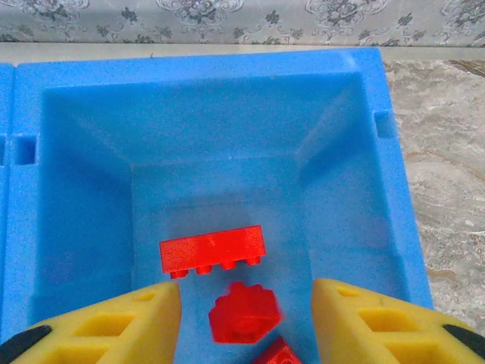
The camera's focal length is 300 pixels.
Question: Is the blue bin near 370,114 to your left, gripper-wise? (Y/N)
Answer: N

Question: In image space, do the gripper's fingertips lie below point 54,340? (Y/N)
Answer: N

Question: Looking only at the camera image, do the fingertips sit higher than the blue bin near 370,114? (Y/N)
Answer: N

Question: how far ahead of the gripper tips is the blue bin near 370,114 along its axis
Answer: roughly 55 millimetres

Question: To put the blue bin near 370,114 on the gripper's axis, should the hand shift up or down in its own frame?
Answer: up

